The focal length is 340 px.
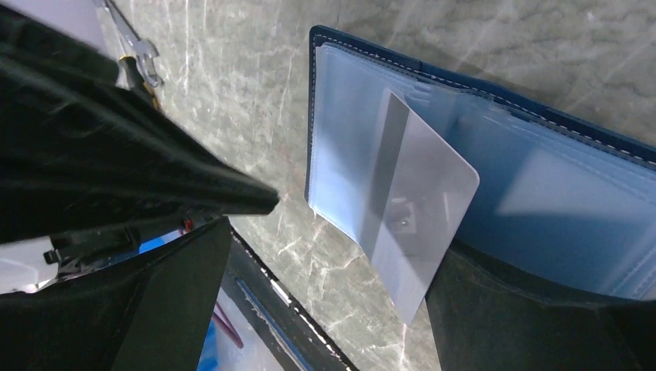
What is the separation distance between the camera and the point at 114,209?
99mm

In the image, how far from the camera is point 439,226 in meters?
0.11

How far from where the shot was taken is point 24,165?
3.14 inches

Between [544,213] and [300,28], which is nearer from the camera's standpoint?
[544,213]

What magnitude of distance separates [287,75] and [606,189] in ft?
0.52

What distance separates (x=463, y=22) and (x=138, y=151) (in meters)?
0.11

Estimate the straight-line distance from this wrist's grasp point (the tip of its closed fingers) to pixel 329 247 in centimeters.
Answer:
7.5

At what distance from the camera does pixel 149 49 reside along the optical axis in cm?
34.7

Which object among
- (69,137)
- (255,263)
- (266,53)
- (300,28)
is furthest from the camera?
(255,263)

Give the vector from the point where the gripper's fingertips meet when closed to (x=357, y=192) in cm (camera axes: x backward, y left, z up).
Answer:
(-0.8, -1.7, 1.5)

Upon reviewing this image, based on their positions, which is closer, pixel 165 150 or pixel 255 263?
pixel 165 150

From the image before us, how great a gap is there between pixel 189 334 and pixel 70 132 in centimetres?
6.9

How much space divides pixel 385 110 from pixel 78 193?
10.1cm

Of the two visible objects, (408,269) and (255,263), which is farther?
(255,263)

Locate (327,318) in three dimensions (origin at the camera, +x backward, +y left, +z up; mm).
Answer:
(-255, 5, -102)

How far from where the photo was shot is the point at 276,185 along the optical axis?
9.70 inches

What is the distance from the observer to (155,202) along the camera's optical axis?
107 millimetres

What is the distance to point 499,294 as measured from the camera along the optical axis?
0.241 feet

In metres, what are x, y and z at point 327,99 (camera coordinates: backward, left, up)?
(-0.153, 0.003, 0.038)

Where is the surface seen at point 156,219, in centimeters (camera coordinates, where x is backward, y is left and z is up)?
(-11.1, 5.9, -1.2)

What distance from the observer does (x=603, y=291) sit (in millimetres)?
99

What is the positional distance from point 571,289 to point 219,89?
25.9cm

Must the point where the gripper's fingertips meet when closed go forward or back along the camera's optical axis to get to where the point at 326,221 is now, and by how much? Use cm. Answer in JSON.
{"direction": "forward", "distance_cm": 6.4}

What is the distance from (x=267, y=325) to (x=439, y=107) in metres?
0.31

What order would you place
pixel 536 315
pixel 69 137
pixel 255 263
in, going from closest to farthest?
pixel 536 315 → pixel 69 137 → pixel 255 263

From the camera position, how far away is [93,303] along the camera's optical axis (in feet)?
0.22

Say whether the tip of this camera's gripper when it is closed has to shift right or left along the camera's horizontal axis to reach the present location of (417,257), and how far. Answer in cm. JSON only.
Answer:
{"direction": "right", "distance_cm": 3.8}
